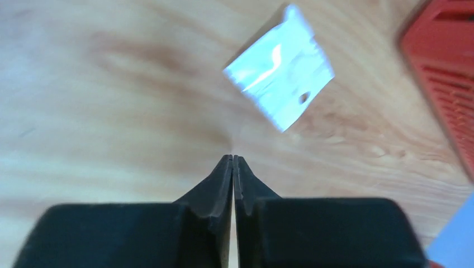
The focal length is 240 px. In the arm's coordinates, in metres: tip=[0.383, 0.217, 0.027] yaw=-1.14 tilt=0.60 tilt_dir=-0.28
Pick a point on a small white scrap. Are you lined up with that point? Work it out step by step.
Small white scrap: pixel (279, 84)
Spot straight below the gripper: (219, 153)
Offset right in the picture ≈ 0.040 m
Offset up in the picture ≈ 0.043 m
Picture right, in the arm's axes = (cos(yaw), sin(yaw)) = (cos(-1.14), sin(-1.14)) = (0.418, -0.909)
Picture up, in the arm's axes = (-sin(yaw), cos(yaw)) = (0.909, 0.418)
Move = offset right · picture right + offset up · picture up = 0.040 · (0.418, -0.909) + 0.043 · (0.909, 0.418) = (0.056, -0.018) m
New position = tip + move = (0.383, 0.217) + (0.056, -0.018) = (0.439, 0.199) m
Distance to move = √(0.056² + (-0.018)²) = 0.059 m
Lined up (within 0.02 m)? 0.059 ≥ 0.02, so no
